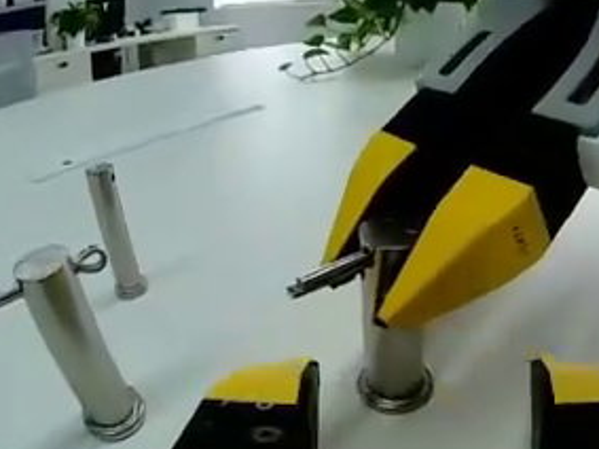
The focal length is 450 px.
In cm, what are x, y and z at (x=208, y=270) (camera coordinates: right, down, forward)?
(-4.8, 2.4, 22.8)

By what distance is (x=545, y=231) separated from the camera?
0.100 meters

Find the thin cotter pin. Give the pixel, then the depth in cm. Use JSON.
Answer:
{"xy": [327, 274], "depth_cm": 11.5}

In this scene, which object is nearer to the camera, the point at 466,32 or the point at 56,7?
the point at 466,32

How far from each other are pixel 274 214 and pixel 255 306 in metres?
0.091

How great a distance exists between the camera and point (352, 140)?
402 mm

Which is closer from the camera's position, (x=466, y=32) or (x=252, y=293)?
(x=466, y=32)

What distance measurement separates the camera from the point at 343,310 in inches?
7.50

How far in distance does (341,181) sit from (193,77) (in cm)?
61.6

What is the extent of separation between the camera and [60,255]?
0.119 meters

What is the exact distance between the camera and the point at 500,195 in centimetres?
9.9

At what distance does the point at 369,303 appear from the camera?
12.3 centimetres

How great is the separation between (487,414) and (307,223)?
0.158 meters

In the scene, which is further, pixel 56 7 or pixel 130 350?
pixel 56 7

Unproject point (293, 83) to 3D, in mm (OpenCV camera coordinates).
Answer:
(-15, -218, 680)

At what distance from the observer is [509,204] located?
96 millimetres

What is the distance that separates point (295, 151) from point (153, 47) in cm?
355.8

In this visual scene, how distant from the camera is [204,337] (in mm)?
182
